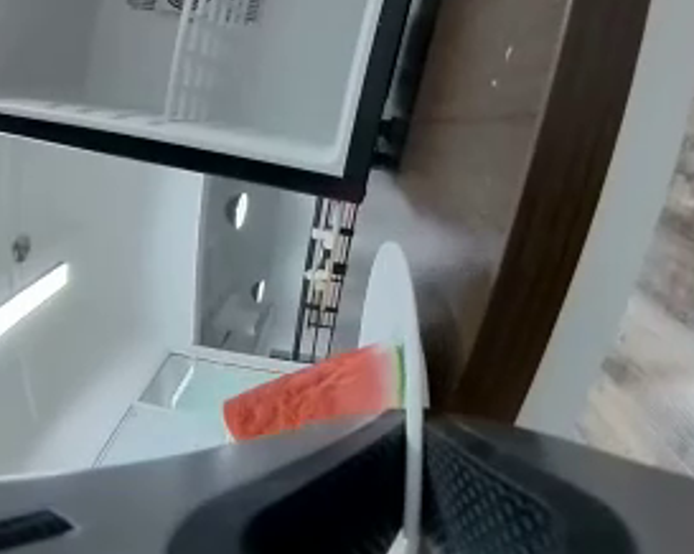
- The point at 435,311 — depth (m)?
- 0.147 m
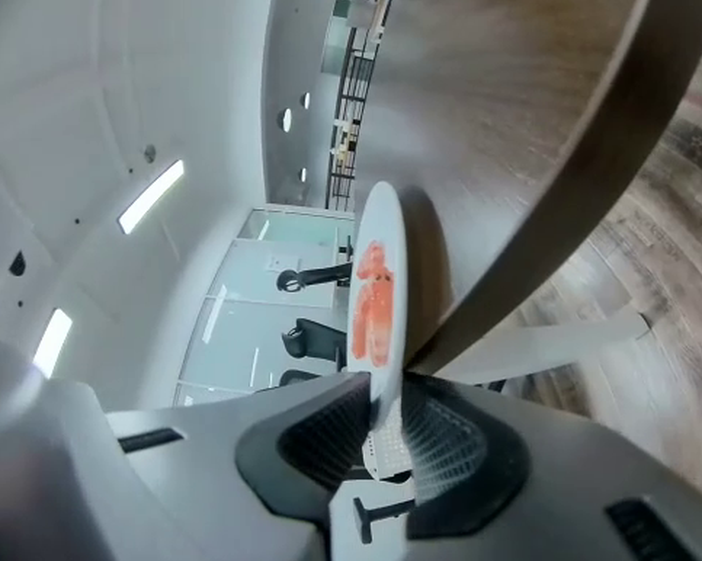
- The point at 333,320 — depth (m)?
- 2.765 m
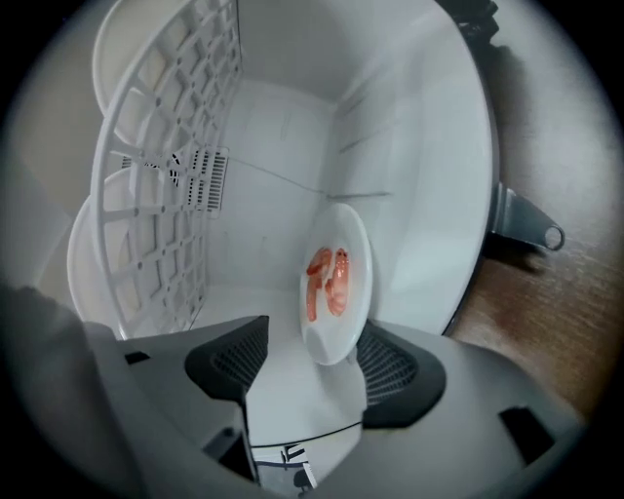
- The point at 246,327 — depth (m)?
- 0.072 m
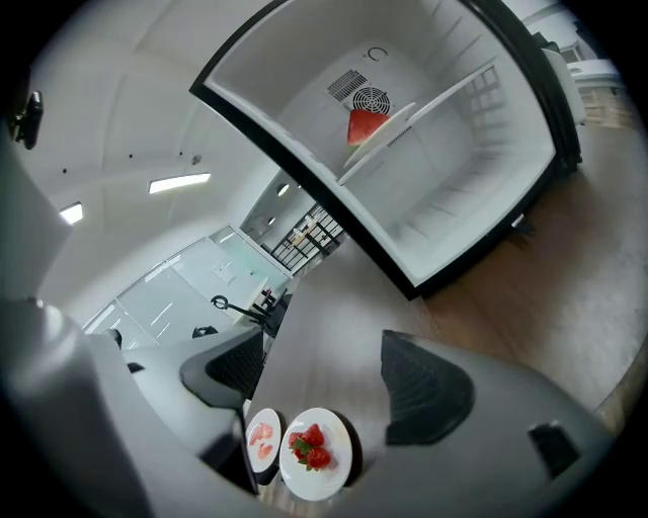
- The point at 224,173 — depth (m)?
- 3.020 m
